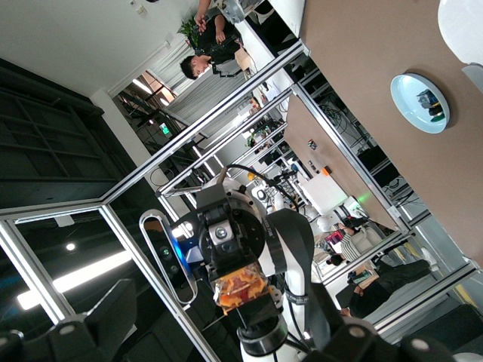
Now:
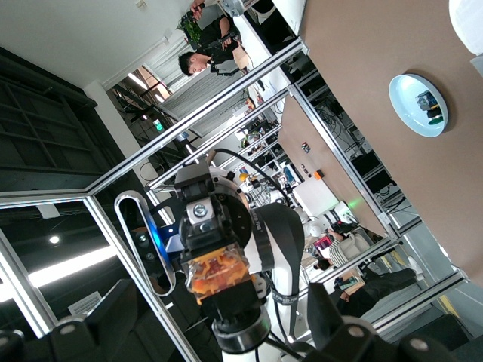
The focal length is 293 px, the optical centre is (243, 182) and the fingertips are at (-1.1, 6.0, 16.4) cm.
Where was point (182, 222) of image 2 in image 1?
[202, 237]
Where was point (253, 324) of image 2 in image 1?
[273, 330]
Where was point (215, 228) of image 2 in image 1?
[236, 250]
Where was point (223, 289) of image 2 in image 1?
[246, 302]
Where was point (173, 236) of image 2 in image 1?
[192, 248]
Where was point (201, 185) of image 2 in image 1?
[220, 209]
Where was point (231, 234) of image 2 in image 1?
[249, 253]
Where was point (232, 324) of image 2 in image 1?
[255, 331]
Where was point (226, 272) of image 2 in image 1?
[248, 287]
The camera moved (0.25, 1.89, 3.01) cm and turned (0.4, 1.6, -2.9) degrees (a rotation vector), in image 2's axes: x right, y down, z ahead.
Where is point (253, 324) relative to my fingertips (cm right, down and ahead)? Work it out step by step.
In image 1: (273, 330)
Lens distortion: small
Corrected for the turn = (273, 330) rotated by (-0.4, -1.6, 2.9) degrees = (257, 333)
Shift in y = 333 − 324 = 9 px, too small to triangulate
Depth ≈ 16.7 cm
Right of the camera = (x − centre x) × depth / focal length = (253 − 243) × 16.7 / 293 = 0.6 cm
Down from the camera = (y − centre y) × depth / focal length = (324 − 182) × 16.7 / 293 = 8.1 cm
Offset = (right, down, depth) − fingertips = (0.6, 8.1, 16.7) − (-1.1, 6.0, 16.4) = (1.7, 2.1, 0.3) cm
Between the fingers? no
